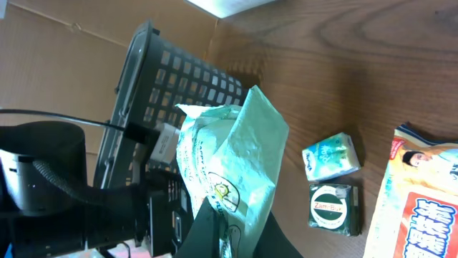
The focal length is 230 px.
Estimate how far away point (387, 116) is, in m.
0.304
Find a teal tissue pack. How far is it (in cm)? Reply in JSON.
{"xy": [330, 157], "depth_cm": 32.7}
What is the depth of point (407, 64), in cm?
29.8
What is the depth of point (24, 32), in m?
0.674
